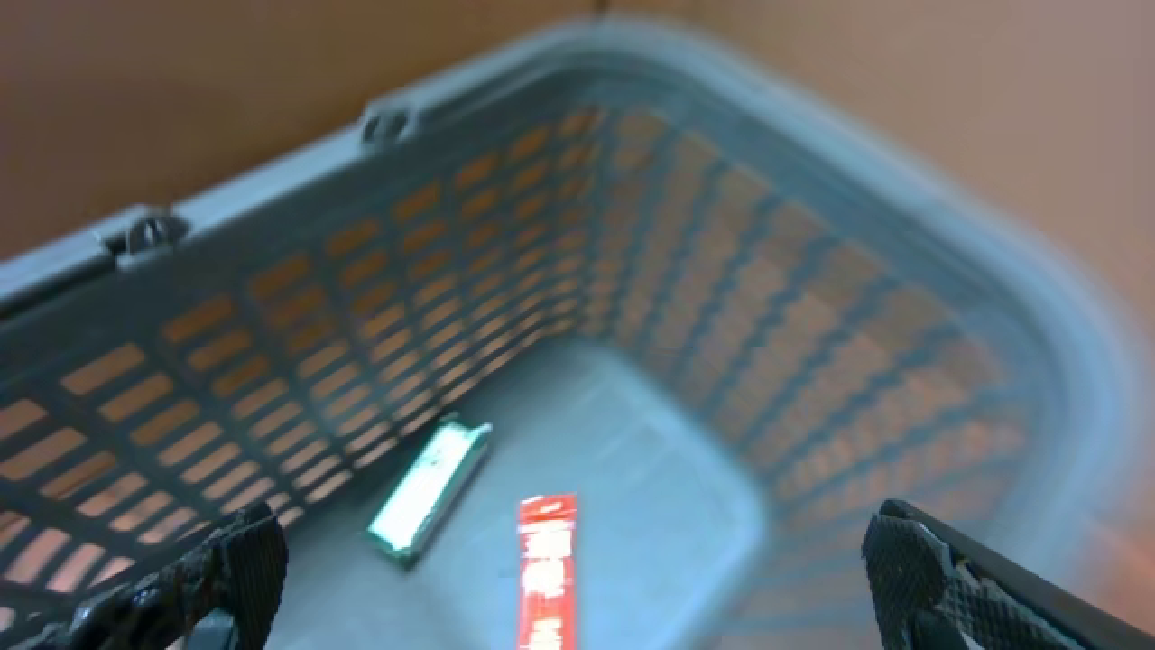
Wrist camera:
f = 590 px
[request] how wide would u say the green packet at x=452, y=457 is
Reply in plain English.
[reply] A gripper closing on the green packet at x=452, y=457 needs an opening of about 1.5 in.
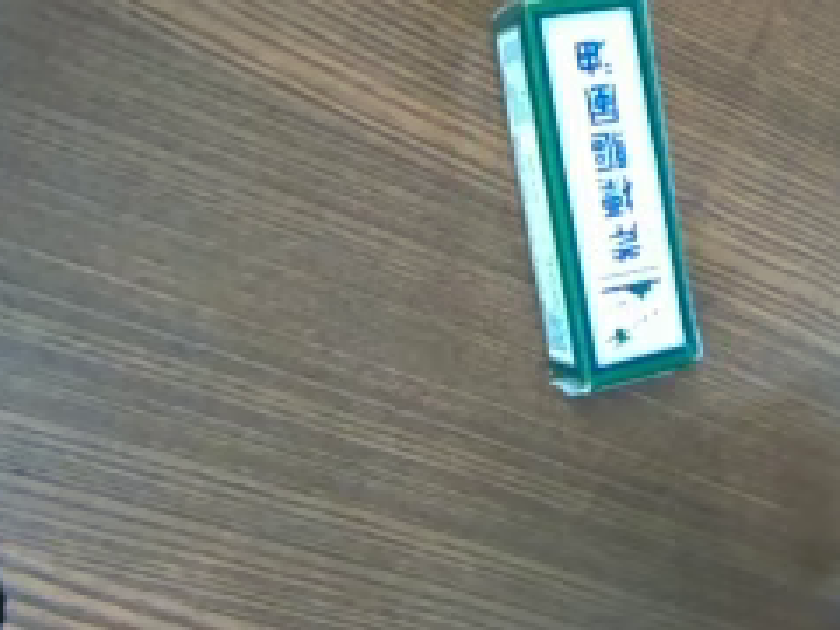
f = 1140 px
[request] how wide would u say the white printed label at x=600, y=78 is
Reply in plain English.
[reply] A gripper closing on the white printed label at x=600, y=78 needs an opening of about 0.9 in.
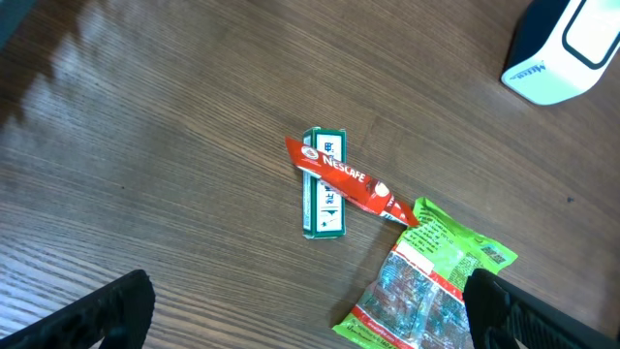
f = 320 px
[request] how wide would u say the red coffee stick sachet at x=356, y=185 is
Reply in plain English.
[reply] A gripper closing on the red coffee stick sachet at x=356, y=185 needs an opening of about 1.0 in.
